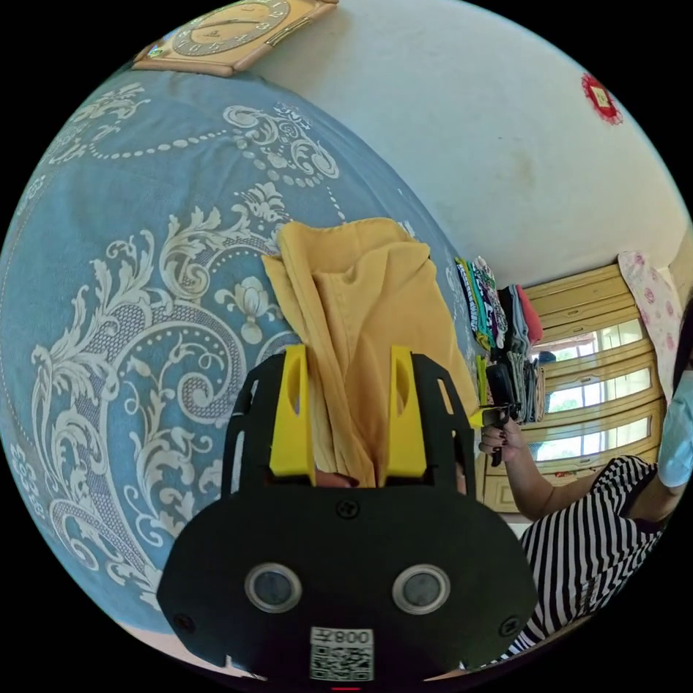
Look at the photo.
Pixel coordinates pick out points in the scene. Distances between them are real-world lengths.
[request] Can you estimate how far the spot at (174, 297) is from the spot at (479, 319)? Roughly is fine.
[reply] My estimate is 1071 millimetres.
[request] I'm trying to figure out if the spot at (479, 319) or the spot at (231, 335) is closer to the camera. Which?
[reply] Going with the spot at (231, 335).
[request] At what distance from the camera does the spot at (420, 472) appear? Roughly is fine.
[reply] 59 millimetres or so.
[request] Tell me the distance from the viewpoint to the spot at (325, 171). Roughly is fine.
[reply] Estimated at 324 millimetres.
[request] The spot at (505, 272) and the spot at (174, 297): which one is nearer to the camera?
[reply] That would be the spot at (174, 297).
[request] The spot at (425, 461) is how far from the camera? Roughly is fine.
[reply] Depth: 63 millimetres.
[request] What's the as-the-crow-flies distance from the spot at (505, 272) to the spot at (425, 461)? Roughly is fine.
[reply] roughly 1832 millimetres
